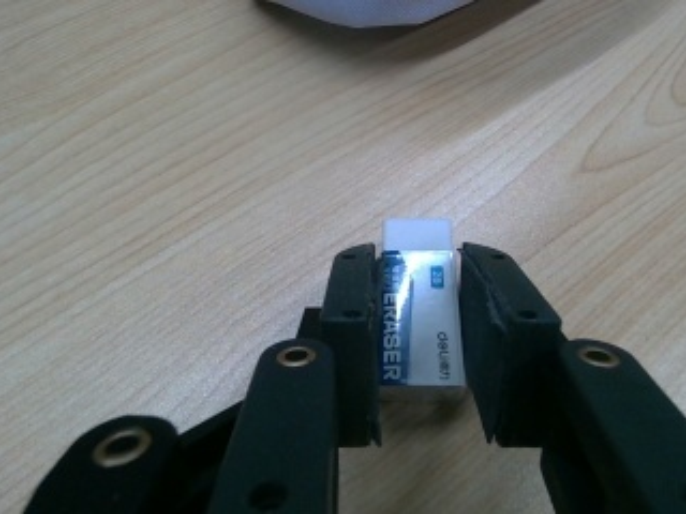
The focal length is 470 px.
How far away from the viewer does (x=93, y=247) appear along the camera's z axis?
5.26 inches

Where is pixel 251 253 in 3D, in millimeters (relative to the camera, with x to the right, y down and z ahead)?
(-24, -1, 128)

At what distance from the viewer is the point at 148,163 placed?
0.15 m

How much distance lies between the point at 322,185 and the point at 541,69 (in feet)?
0.29

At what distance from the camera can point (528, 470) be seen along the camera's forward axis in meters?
0.09

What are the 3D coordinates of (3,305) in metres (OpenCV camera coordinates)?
(-0.088, 0.013, 0.126)

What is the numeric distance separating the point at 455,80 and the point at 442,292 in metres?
0.09

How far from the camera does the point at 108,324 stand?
4.75 inches

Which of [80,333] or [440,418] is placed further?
[80,333]

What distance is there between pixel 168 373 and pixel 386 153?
0.09 meters

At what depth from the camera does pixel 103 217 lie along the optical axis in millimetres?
139

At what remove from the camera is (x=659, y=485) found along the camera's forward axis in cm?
4.5

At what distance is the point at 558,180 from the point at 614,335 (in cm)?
4.8

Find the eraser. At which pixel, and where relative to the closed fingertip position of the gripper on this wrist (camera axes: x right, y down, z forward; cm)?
[419,322], offset (-0.2, 0.5, -2.1)

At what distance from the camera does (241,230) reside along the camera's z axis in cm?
13.2

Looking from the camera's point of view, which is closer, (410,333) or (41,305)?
(410,333)

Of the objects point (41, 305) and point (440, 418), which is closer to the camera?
point (440, 418)

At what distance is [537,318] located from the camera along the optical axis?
0.07 m
